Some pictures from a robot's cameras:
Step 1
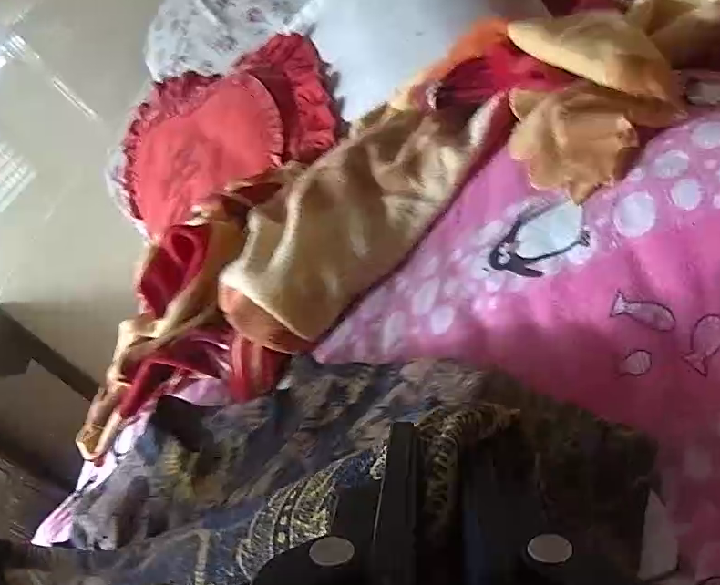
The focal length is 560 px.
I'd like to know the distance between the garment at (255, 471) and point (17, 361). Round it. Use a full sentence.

Measured in 3D, the distance from the garment at (255, 471) to point (17, 361) is 1.72m.

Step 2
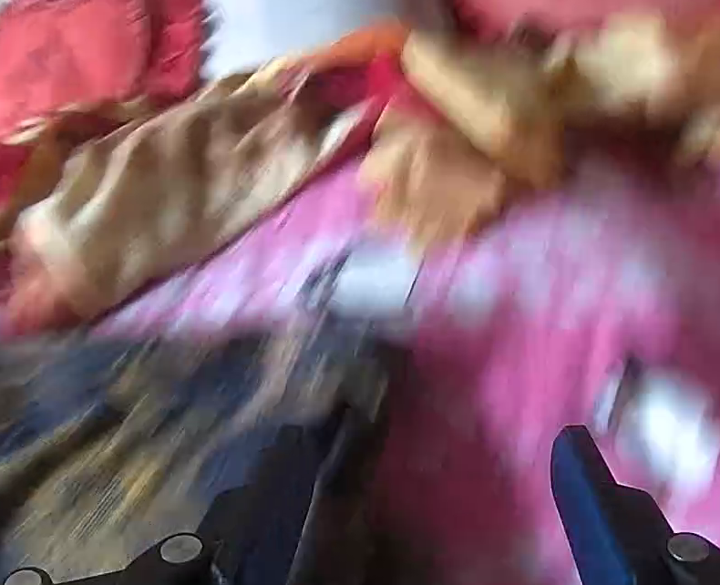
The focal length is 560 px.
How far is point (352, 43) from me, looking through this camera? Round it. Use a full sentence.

The distance from the camera to point (352, 43) is 0.33m.

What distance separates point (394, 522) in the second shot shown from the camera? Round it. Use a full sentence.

Measured from the camera, point (394, 522) in the second shot shown is 0.17m away.

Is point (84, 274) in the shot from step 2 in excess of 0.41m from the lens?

no

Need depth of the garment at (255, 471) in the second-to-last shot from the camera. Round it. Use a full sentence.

From the lens, the garment at (255, 471) in the second-to-last shot is about 0.27m away.

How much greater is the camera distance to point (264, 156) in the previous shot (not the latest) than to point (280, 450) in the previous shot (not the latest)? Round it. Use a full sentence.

The depth offset of point (264, 156) in the previous shot (not the latest) relative to point (280, 450) in the previous shot (not the latest) is 0.41m.

